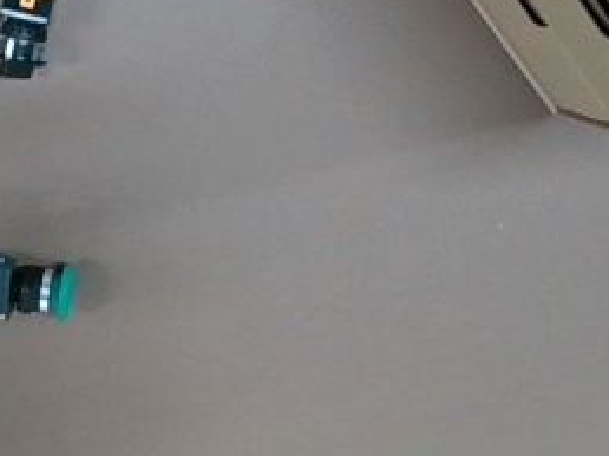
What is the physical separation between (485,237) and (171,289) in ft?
0.706

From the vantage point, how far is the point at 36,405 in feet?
2.016

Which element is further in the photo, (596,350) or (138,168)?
(596,350)

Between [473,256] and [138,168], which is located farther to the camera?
[473,256]

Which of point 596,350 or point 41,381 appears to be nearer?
point 41,381

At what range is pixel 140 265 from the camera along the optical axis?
0.602m

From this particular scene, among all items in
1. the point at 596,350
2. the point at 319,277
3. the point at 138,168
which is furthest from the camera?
the point at 596,350

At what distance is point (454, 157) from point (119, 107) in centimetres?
22.2

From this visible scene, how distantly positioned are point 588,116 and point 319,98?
0.527 feet

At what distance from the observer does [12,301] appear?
570 millimetres

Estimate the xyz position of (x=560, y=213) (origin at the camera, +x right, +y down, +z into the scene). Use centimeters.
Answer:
(17.0, -0.9, 64.7)

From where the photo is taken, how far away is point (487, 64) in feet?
1.999

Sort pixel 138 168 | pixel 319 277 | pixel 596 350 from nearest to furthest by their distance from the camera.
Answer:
pixel 138 168 → pixel 319 277 → pixel 596 350

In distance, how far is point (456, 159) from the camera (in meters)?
0.623

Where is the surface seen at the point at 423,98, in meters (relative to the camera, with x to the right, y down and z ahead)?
(0.075, -0.084, 0.607)

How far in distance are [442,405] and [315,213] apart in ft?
0.567

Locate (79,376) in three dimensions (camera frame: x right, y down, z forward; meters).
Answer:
(-0.155, 0.103, 0.615)

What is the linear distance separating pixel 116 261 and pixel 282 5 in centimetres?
19.6

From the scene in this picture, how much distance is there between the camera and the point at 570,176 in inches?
25.23

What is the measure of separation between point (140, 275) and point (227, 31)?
0.554ft

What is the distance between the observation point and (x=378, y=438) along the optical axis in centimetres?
67.0

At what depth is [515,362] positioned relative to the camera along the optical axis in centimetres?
67.2

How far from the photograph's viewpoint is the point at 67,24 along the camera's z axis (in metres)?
0.552
